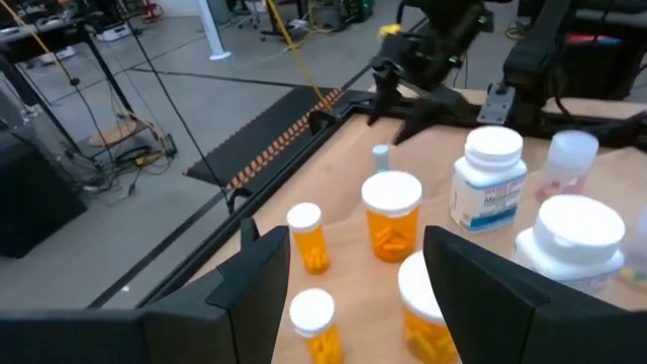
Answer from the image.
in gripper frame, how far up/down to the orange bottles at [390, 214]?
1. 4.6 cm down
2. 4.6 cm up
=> 1
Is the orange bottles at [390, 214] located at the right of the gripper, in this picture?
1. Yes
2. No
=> 1
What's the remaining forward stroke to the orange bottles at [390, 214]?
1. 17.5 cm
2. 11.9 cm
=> 2
